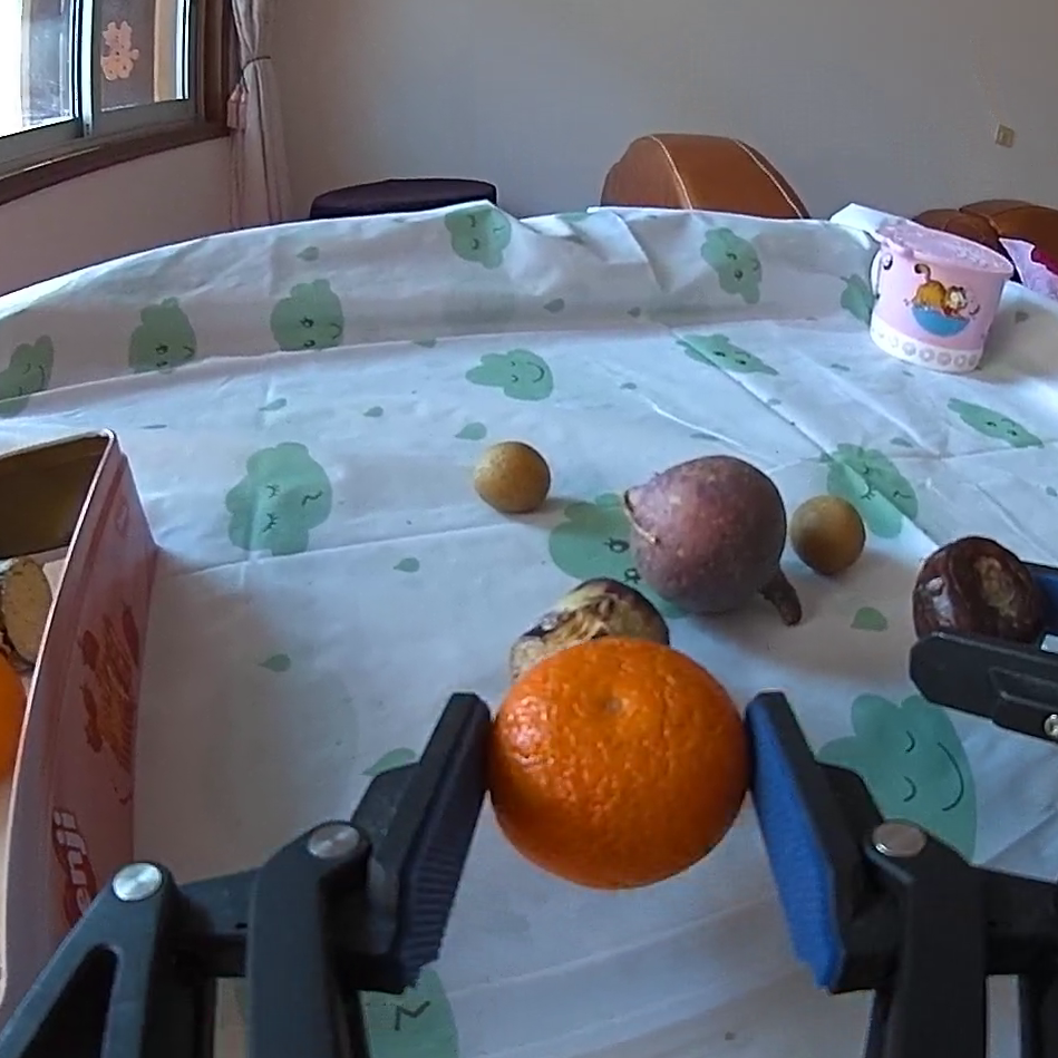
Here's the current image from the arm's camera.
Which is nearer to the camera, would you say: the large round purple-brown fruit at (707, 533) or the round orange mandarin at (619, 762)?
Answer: The round orange mandarin.
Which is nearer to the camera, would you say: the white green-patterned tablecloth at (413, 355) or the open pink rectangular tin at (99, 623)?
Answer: The open pink rectangular tin.
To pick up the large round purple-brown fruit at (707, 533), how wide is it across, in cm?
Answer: Around 4.5cm.
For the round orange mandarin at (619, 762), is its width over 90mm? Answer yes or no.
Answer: No.
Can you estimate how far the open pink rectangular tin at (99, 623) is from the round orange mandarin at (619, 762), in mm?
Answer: Around 143mm.
